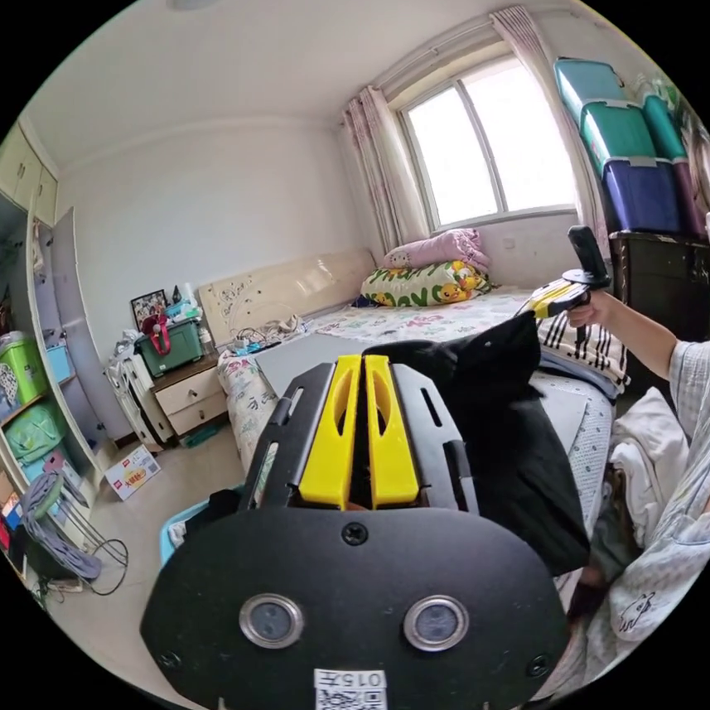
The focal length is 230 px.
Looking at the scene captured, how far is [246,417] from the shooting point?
1123 mm

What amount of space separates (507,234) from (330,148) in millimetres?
3443

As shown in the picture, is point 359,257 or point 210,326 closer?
point 210,326

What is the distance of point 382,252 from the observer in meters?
3.710

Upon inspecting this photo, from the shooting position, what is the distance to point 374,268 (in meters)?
3.980

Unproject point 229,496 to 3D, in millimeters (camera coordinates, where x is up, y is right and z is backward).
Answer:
(-677, -604, -901)

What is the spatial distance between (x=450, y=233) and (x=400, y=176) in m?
1.467

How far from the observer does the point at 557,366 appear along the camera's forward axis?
72.3 centimetres

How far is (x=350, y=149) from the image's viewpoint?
3.230 meters

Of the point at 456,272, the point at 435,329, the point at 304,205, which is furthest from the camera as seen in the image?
the point at 304,205

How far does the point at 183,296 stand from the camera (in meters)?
2.539

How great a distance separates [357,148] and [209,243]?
9.697 ft

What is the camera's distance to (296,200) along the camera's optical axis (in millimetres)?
3198

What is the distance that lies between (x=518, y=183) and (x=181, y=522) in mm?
4321

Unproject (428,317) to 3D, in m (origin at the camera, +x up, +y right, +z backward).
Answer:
(0.331, 0.656, -1.995)

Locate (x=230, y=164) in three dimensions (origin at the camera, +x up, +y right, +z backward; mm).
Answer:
(2886, -1917, -2527)

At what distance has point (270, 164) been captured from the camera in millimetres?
2841

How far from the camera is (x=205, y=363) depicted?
94.86 inches

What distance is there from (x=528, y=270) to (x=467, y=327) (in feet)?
5.594

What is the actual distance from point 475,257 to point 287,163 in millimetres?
3281

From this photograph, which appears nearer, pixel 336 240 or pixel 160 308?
pixel 160 308

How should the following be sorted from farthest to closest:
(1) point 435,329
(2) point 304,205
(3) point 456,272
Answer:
(2) point 304,205 → (3) point 456,272 → (1) point 435,329

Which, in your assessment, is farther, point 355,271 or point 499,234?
point 355,271
